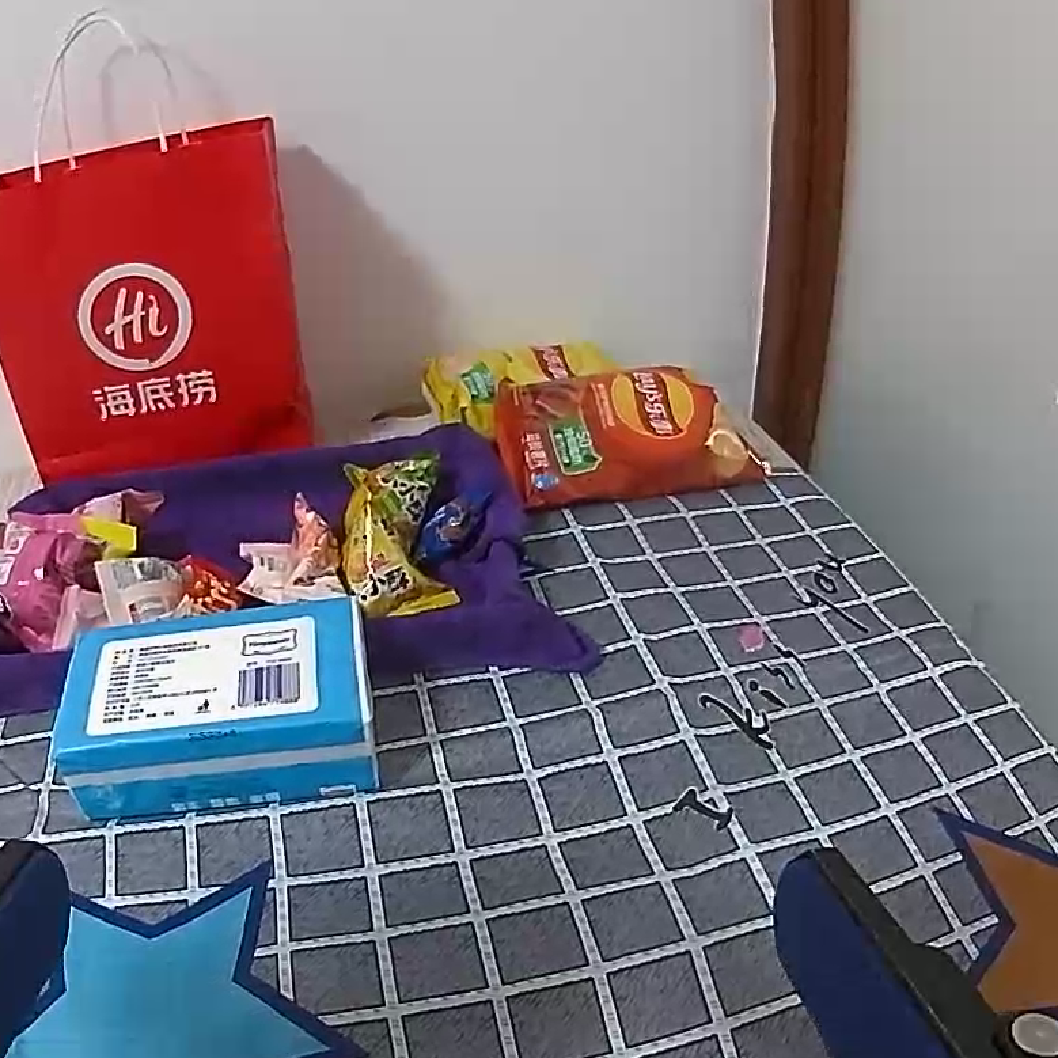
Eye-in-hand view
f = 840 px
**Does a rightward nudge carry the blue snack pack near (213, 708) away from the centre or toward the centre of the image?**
toward the centre

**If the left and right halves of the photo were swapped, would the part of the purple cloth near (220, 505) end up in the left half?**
no

